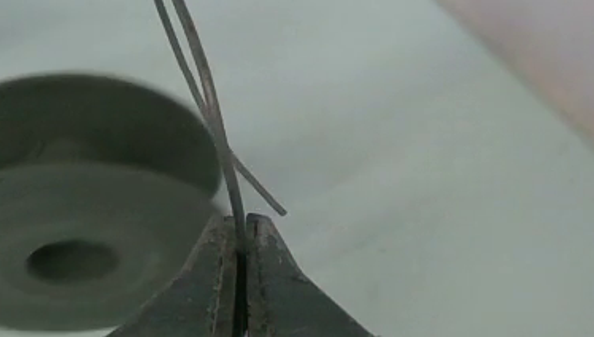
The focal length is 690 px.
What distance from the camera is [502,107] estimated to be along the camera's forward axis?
681 mm

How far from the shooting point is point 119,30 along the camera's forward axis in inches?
26.52

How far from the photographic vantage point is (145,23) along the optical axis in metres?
0.69

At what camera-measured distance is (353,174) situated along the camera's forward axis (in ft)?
1.98

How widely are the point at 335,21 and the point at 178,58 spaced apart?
0.596ft

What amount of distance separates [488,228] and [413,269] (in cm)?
8.2

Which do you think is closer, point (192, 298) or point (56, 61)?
point (192, 298)

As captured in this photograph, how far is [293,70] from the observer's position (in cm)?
67.3

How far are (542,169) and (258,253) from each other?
571 millimetres

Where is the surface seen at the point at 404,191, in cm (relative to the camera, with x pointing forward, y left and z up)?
(60.1, -9.1, -2.0)

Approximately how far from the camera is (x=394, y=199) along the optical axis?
0.59m

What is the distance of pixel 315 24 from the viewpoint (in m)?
0.72

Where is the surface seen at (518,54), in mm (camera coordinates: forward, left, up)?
(721, -227, 118)

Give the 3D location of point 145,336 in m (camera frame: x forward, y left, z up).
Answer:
(0.081, 0.018, -0.020)

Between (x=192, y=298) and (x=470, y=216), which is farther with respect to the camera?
(x=470, y=216)

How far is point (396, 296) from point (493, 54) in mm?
313

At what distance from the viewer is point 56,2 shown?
68.7 centimetres

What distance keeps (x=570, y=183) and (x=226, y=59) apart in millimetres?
339

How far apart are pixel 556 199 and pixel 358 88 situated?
20.5 centimetres

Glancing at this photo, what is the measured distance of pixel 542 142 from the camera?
2.161 feet
